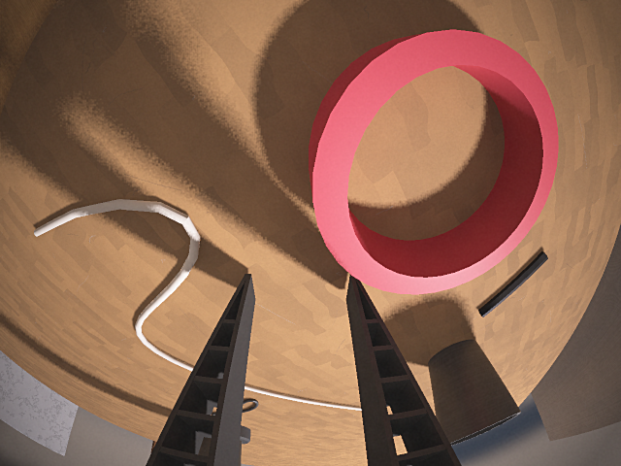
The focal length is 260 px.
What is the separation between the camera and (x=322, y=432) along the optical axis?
329 millimetres

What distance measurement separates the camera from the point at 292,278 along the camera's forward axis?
0.405 ft

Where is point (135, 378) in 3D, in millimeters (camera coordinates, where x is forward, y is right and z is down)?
(203, -182, 150)

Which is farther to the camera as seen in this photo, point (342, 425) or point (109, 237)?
point (342, 425)

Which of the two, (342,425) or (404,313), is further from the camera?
(342,425)

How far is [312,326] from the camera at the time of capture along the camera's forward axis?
14.8cm

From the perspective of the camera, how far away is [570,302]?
18.1cm

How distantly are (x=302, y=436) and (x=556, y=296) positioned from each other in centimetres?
40.5

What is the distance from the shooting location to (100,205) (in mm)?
90

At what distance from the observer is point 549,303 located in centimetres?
17.1

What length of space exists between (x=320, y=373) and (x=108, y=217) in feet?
0.587

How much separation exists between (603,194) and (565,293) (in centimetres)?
11.4

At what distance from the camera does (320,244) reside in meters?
0.113

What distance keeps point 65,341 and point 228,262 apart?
0.239 m

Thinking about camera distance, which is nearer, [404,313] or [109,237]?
[109,237]

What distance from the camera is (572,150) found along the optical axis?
8.7 centimetres

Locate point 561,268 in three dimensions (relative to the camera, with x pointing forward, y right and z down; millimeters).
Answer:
(142, 200, 28)
